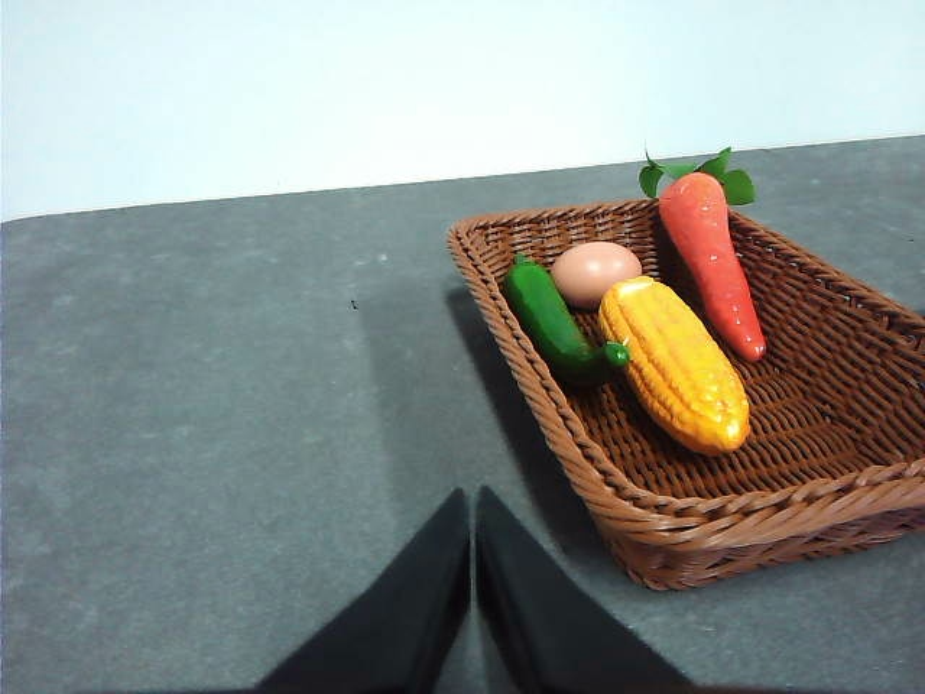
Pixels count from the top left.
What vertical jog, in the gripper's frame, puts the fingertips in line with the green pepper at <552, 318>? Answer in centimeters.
Move 4.3 cm down.
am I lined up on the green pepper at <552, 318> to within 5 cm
no
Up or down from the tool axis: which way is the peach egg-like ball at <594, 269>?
The gripper should go down.
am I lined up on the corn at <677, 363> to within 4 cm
no
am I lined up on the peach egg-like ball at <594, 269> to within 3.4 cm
no
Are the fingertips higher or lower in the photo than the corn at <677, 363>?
In the photo, the fingertips appear lower than the corn at <677, 363>.
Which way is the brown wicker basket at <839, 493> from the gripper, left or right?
I'm going with right.
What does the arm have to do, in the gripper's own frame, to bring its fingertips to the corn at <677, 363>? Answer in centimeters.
Move the gripper 9.1 cm right, 4.0 cm down and 17.1 cm forward.
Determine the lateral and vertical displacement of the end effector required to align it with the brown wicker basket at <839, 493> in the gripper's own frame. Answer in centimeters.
It's 11.7 cm right and 4.8 cm down.
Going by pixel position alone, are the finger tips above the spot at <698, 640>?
Yes.
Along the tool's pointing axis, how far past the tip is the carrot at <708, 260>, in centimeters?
About 29.1 cm, forward only.
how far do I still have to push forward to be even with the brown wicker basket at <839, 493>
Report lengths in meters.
0.078 m forward.
